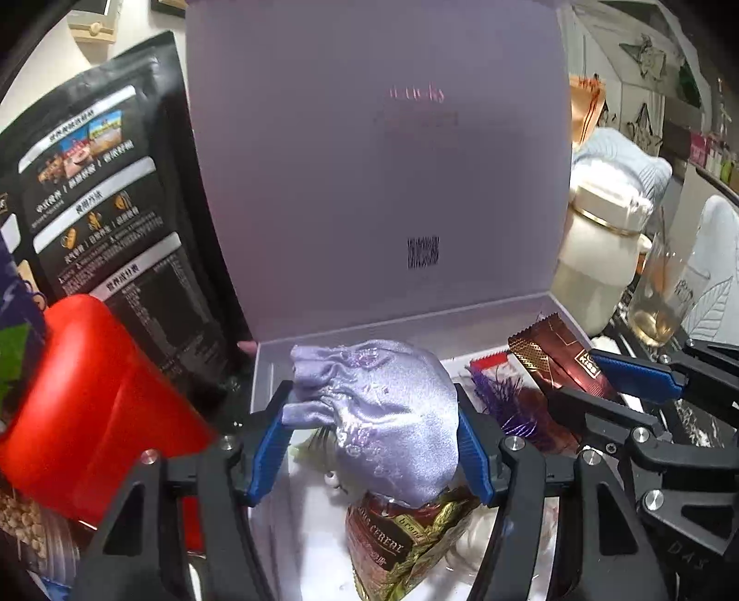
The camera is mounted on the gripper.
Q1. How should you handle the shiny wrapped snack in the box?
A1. Grip it lightly by the wrapper so that you don't crush what's inside or tear the packaging.

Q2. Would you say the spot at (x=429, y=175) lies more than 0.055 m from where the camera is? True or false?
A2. true

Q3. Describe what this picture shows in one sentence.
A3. A gripper with blue pads holds a lavender drawstring pouch over an open pale purple box containing wrapped snacks, with a red container and a black printed bag to the left and a jar and a glass to the right.

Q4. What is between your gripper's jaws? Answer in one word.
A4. Pouch

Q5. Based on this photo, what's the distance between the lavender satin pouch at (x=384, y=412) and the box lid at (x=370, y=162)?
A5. About 0.112 m, straight-line.

